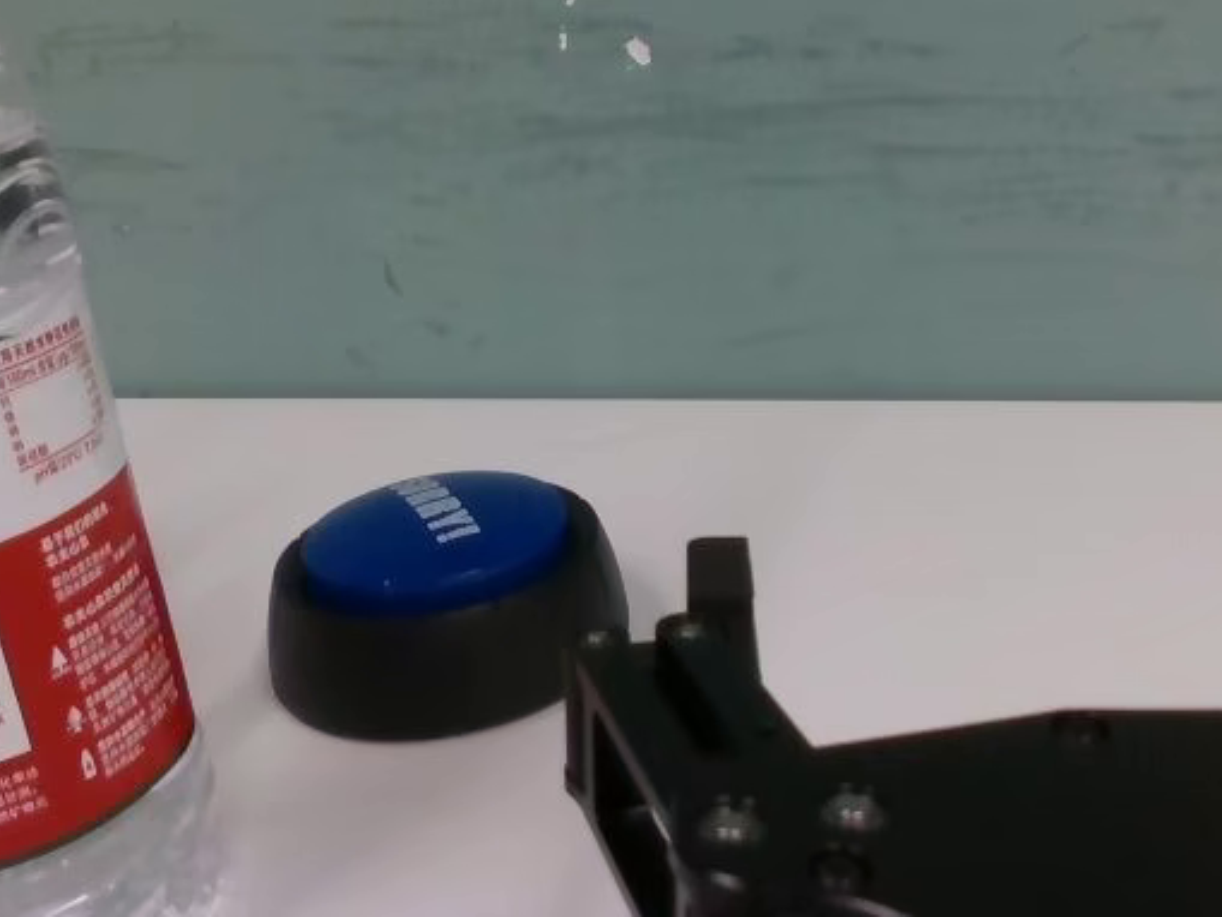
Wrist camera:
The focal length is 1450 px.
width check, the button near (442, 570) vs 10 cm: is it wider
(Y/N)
N.
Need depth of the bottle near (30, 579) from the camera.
Approximately 229 mm.
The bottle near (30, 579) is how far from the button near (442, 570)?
Approximately 109 mm.
